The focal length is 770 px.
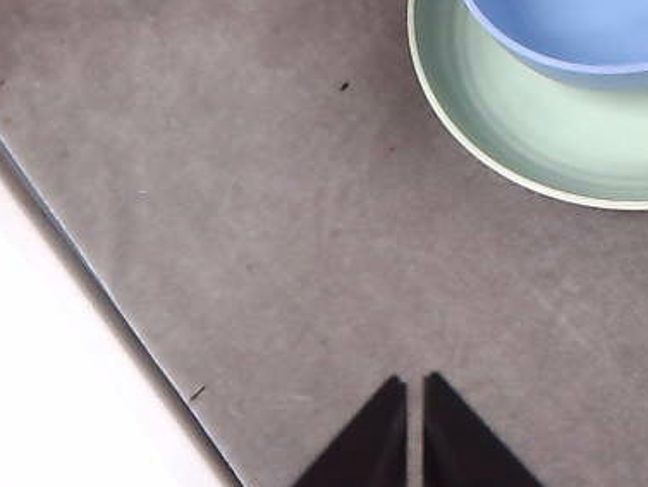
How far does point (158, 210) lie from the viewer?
0.392 meters

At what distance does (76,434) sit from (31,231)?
0.108 metres

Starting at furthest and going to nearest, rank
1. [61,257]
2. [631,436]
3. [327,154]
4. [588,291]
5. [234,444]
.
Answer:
[61,257] → [327,154] → [234,444] → [588,291] → [631,436]

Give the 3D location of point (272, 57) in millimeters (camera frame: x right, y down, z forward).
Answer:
(-26, -94, 393)

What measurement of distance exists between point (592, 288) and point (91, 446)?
231mm

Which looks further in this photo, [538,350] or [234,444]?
[234,444]

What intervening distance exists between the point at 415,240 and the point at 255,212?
80 mm

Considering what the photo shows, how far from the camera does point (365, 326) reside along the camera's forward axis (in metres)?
0.337

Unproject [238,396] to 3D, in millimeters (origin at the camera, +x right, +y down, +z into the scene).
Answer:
(-37, 67, 350)

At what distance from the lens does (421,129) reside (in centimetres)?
35.4

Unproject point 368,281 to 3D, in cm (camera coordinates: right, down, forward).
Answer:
(2.0, 1.7, 34.2)

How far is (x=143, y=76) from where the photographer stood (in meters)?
0.418

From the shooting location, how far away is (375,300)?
13.33 inches

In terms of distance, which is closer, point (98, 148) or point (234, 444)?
point (234, 444)

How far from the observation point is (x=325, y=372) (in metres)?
0.338

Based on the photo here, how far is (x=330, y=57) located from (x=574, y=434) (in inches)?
8.24

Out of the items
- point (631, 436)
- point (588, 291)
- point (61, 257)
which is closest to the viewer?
point (631, 436)

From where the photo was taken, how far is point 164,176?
0.396 m

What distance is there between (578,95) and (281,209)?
145 mm

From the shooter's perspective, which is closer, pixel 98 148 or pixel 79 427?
pixel 79 427

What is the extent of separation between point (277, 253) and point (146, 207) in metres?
0.077

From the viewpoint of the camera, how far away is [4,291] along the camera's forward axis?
40.8 cm

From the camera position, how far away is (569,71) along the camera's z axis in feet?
0.913
